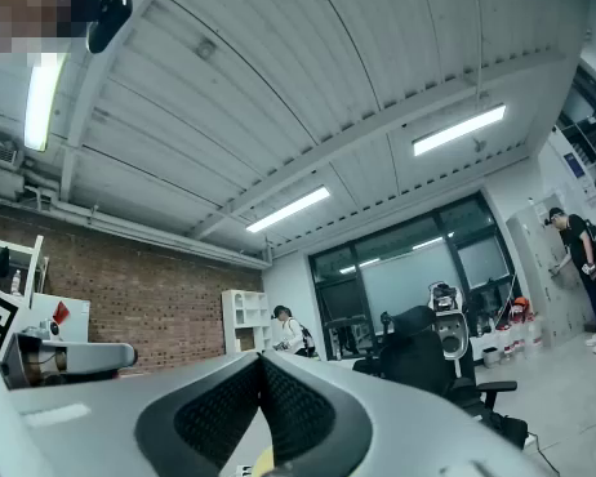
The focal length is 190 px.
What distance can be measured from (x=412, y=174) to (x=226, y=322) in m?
3.722

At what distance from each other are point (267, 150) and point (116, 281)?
241.8 centimetres

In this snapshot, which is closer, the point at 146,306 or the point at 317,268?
the point at 146,306

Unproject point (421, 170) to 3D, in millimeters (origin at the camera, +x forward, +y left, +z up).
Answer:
(2708, -1848, 1012)

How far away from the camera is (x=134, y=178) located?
66.95 inches

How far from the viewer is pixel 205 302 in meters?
2.813

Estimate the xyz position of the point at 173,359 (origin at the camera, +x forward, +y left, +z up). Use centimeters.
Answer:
(198.9, 164.0, -164.3)

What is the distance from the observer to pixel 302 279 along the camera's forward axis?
12.744ft

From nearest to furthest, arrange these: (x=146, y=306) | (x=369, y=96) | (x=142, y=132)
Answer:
(x=142, y=132), (x=369, y=96), (x=146, y=306)

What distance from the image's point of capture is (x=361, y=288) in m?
3.509

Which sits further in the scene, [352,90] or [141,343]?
[141,343]

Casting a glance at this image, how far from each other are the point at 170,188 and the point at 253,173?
1.016m

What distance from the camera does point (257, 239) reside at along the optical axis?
12.285ft

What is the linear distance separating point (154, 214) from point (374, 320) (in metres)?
4.014

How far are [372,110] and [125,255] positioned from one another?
3337mm

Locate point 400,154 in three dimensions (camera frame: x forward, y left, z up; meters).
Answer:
(2.337, -1.320, 1.070)

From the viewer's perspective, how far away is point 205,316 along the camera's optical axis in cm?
271.8

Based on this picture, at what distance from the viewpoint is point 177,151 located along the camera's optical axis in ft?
5.332

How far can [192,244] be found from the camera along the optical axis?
101.09 inches

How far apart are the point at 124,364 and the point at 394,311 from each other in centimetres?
374.5

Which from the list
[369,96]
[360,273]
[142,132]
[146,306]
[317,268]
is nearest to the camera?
[142,132]

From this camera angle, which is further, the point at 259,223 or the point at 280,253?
the point at 280,253

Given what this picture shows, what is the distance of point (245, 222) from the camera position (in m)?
3.045
